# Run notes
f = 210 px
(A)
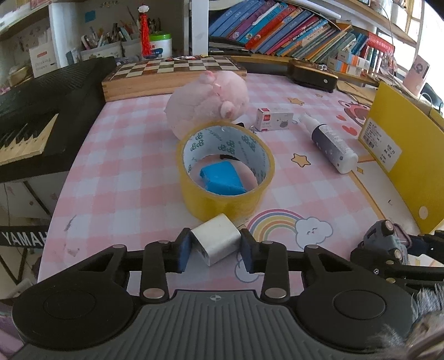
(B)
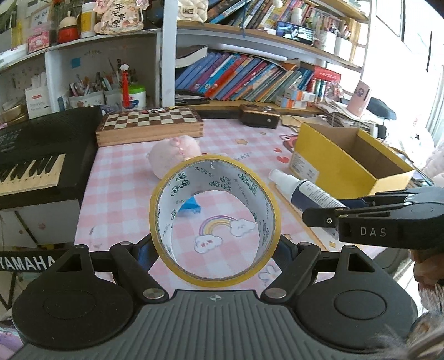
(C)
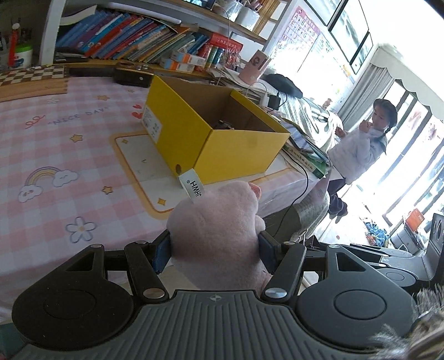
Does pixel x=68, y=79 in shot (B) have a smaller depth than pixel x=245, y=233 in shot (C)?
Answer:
no
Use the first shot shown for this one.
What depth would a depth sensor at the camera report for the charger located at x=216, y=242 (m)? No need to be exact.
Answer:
~0.14 m
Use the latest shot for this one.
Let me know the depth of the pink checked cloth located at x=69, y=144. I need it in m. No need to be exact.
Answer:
~0.30 m
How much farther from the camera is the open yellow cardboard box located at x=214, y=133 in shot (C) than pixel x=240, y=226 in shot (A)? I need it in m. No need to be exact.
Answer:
0.10 m
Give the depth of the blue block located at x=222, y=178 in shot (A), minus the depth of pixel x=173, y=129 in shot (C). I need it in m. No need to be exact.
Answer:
-0.16 m
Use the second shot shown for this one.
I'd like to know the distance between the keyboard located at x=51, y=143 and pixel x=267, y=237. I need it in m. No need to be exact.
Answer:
~0.57 m
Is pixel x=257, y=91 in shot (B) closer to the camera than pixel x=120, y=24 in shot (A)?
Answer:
no
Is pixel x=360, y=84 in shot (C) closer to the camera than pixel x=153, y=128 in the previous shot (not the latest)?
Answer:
no
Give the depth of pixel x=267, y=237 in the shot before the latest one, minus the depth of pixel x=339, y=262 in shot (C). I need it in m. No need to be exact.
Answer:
0.04 m
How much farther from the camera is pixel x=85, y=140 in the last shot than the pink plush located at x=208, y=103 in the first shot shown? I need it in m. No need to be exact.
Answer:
0.14 m
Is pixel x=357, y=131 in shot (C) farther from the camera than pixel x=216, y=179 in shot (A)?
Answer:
yes
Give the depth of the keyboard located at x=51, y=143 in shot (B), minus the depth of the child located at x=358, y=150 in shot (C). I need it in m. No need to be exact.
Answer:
-0.66 m
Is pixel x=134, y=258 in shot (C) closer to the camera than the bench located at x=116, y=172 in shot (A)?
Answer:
yes
